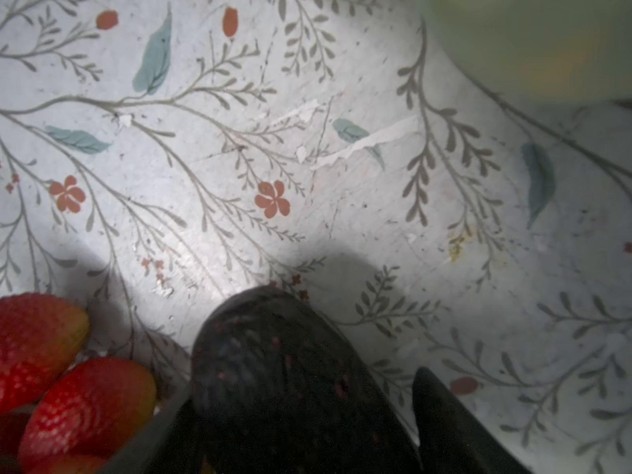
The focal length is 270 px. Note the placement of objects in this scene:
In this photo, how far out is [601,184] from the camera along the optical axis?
3.63 inches

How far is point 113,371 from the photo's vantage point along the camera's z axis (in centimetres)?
10.4

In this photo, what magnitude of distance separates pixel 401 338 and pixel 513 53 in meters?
0.103

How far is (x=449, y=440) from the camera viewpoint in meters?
0.074

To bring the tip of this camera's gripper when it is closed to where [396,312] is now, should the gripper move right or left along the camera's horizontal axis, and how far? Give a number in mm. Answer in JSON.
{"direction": "right", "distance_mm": 32}

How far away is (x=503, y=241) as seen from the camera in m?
0.098

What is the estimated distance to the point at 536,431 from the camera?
4.17 inches

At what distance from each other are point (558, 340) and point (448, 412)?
0.062 m

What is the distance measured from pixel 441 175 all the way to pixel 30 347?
0.488 feet

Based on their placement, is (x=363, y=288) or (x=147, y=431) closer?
(x=147, y=431)

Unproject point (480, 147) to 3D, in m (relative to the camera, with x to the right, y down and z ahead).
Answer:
(0.059, -0.030, 0.094)

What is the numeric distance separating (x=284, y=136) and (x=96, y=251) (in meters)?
0.093

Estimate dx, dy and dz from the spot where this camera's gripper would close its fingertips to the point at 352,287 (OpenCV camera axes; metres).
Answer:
(0.015, -0.030, 0.010)

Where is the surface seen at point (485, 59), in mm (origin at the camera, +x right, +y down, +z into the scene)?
(58, -57, 90)

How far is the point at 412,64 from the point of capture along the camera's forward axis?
0.093m

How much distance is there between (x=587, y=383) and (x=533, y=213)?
0.065m

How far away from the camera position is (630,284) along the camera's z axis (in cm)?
9.6

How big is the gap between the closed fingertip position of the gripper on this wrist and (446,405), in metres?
0.043

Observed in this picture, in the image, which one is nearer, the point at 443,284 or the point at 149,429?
the point at 149,429

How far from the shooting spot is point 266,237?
0.348 feet

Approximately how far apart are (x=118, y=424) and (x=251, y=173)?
3.71 inches

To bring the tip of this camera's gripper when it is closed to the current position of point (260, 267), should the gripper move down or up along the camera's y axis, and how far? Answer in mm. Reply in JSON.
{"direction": "up", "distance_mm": 37}

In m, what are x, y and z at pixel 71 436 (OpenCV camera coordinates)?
(-0.078, 0.060, 0.086)

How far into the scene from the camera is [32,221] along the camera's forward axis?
0.115 m

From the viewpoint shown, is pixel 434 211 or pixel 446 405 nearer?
pixel 446 405
